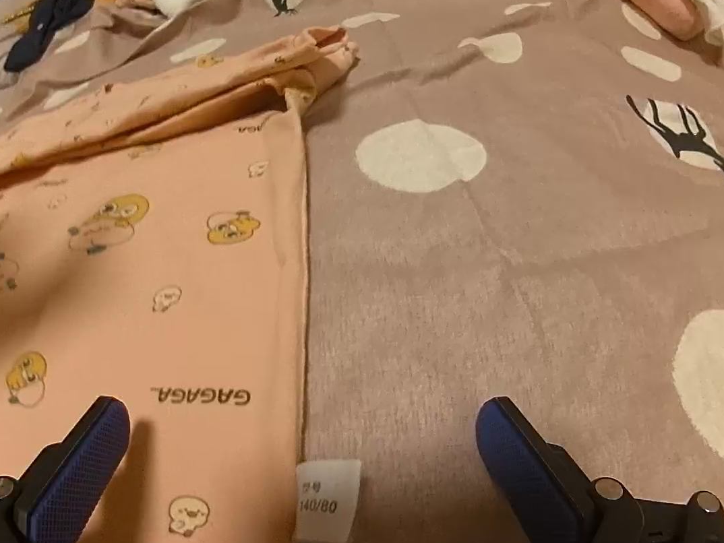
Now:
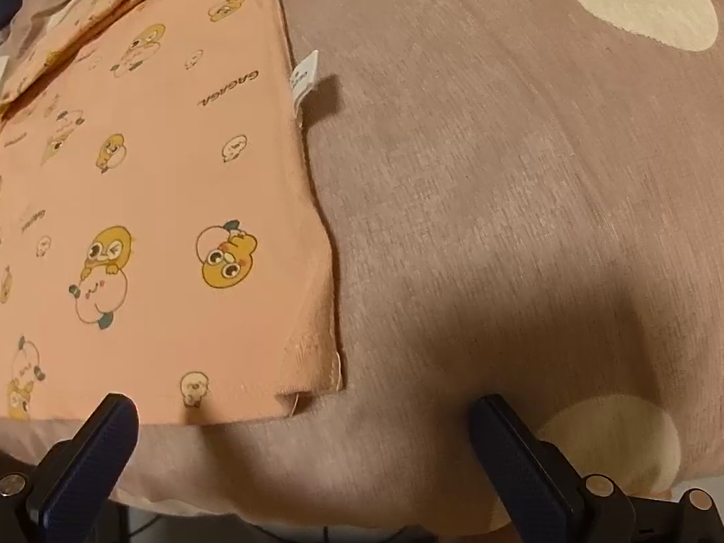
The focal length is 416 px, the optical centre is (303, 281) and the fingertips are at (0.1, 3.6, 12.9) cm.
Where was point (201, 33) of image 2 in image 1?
[189, 252]
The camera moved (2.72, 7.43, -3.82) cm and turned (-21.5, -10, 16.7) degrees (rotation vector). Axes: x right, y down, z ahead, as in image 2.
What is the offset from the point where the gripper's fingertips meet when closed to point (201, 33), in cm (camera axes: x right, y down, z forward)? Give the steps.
Same point in image 1: (189, 252)
Lens distortion: too large to triangulate
Depth by eye ≈ 19.2 cm
Right of the camera ≈ -5.5 cm
Down from the camera ≈ -13.5 cm
Offset = (right, down, depth) - fingertips = (-5.5, -13.5, 19.2) - (0.1, 3.6, 12.9) = (-5.6, -17.1, 6.3) cm
Would the fingertips close on that exact spot? no
